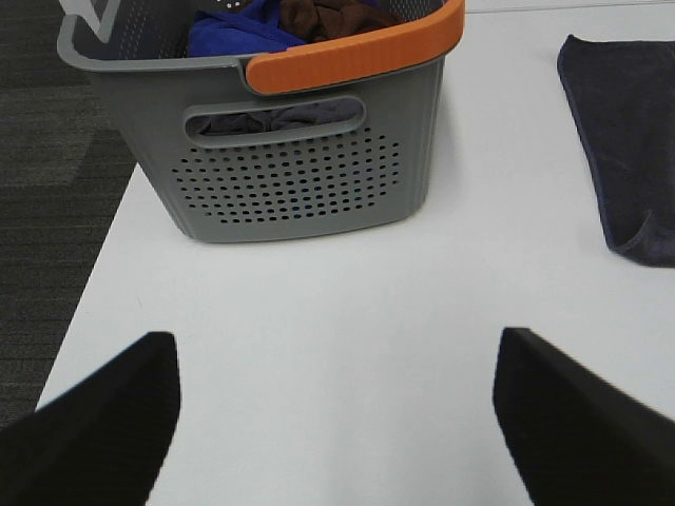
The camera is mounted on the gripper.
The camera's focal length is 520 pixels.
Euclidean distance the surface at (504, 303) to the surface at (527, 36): 38.0 cm
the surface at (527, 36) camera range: 62.9 cm
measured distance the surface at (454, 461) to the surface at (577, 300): 15.7 cm
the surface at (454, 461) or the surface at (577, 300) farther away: the surface at (577, 300)
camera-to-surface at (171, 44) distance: 54.9 cm
